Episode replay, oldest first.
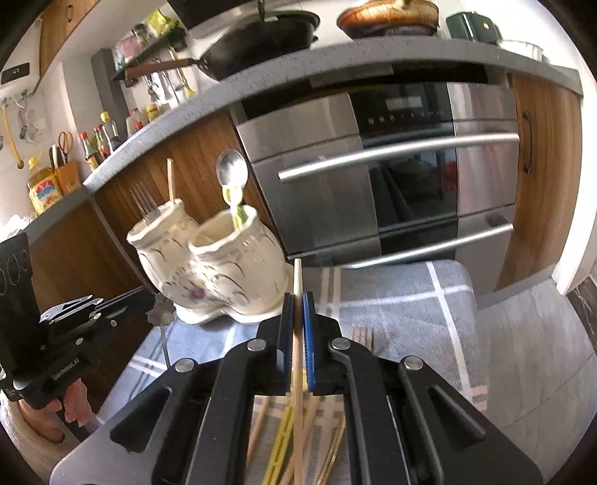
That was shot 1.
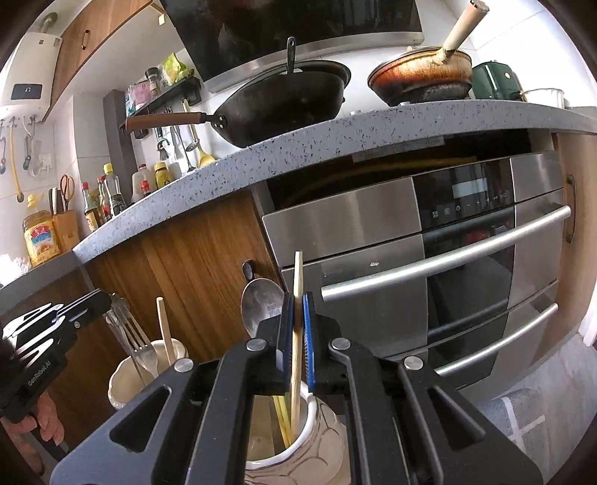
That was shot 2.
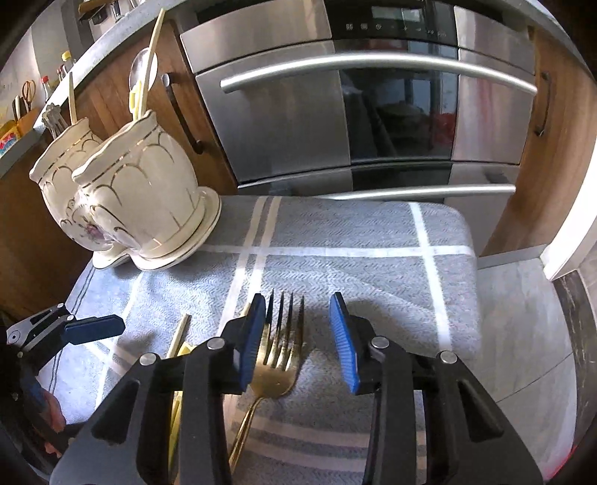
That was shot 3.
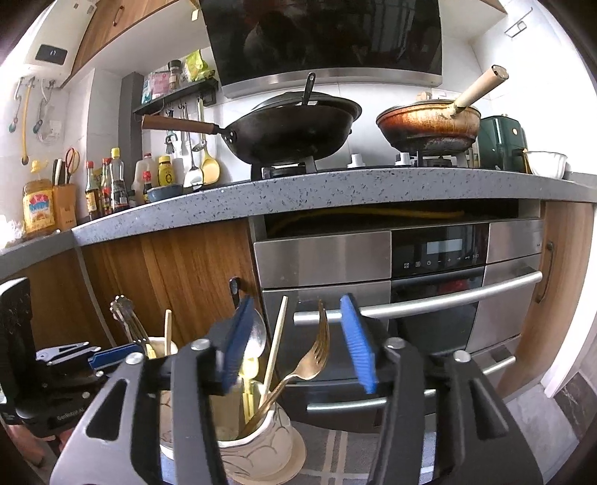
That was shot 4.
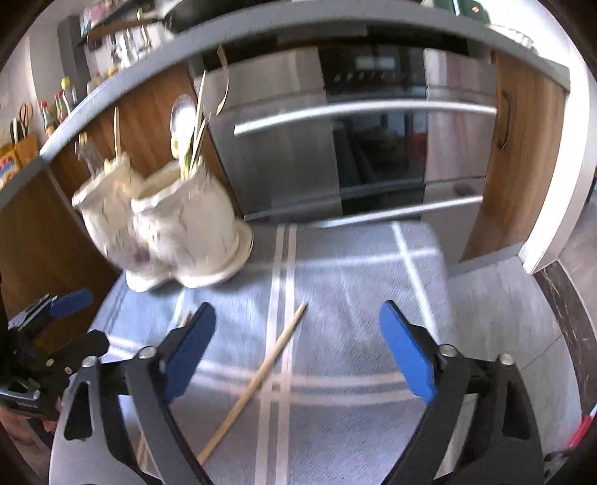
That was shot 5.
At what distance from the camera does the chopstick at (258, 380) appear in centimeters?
16 centimeters.
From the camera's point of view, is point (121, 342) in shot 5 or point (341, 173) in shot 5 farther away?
Point (341, 173) in shot 5.
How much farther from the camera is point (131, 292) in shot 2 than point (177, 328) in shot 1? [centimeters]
7 centimeters.
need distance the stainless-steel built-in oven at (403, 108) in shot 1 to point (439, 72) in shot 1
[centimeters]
18 centimeters.
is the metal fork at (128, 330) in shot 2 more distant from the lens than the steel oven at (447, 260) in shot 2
No.
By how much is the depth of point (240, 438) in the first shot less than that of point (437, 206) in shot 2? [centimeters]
22 centimeters.
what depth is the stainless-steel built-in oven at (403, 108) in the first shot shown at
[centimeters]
31 centimeters.
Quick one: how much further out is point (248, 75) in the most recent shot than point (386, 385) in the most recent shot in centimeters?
15 centimeters.
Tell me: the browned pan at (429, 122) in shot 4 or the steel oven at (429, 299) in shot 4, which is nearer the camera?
The steel oven.
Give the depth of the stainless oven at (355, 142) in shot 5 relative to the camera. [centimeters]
37 centimeters.
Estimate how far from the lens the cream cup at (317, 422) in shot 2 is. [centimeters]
10 centimeters.
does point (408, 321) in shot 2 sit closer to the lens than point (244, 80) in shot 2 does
Yes.
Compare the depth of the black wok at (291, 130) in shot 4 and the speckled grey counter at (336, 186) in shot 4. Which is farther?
The black wok.
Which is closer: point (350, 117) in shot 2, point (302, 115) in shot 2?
Point (350, 117) in shot 2.
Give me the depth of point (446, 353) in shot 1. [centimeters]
15 centimeters.
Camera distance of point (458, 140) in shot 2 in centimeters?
31 centimeters.
